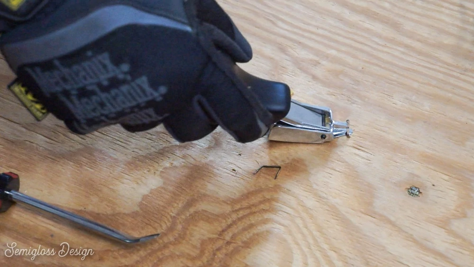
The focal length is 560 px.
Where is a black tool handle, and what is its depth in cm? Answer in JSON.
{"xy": [268, 93], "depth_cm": 33.2}
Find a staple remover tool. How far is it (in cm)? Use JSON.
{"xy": [309, 125], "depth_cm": 38.3}
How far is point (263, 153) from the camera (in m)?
0.39
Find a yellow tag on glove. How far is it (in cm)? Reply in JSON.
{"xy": [29, 100], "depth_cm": 30.9}
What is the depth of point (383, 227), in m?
0.37
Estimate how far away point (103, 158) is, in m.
0.38
